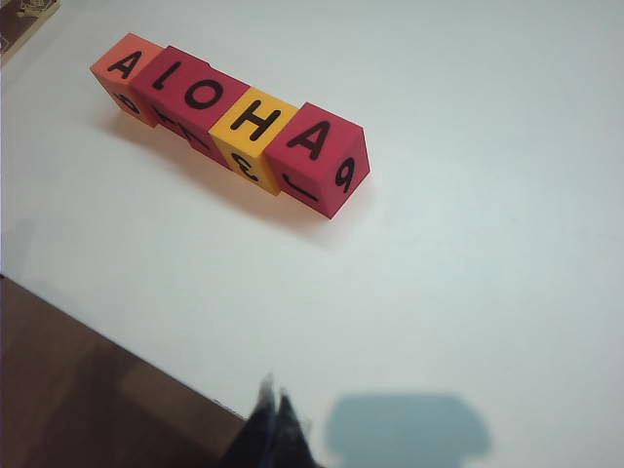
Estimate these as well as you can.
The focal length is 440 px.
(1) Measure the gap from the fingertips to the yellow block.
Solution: ~25.7 cm
